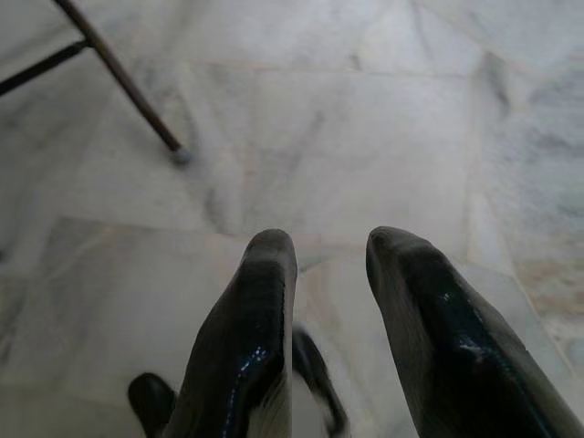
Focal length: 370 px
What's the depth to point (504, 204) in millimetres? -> 633 mm.
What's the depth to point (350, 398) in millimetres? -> 616 mm.
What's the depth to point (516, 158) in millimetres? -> 640 mm.
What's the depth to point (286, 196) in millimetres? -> 668 mm.
